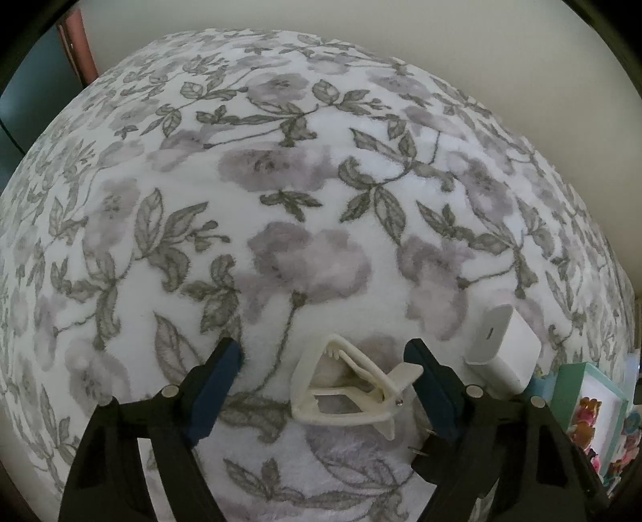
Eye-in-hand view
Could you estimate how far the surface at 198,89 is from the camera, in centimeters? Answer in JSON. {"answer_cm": 18.5}
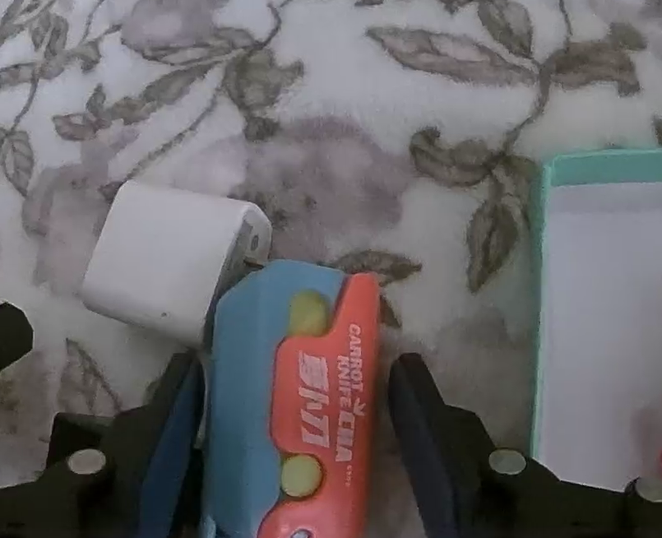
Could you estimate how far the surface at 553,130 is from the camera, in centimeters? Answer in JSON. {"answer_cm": 14.1}
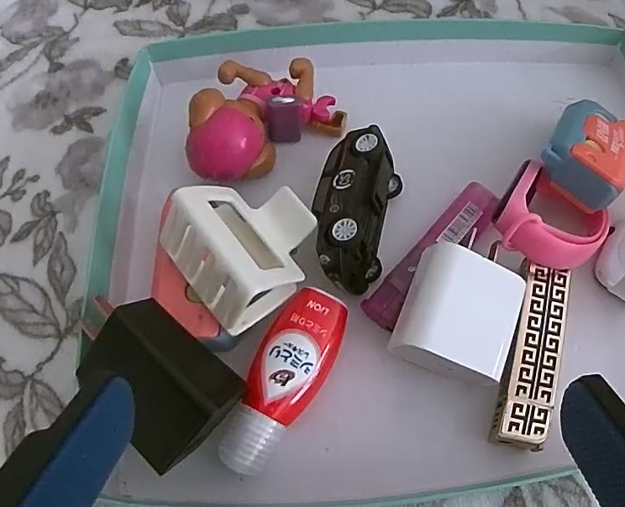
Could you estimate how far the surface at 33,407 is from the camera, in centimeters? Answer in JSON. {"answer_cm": 21.0}
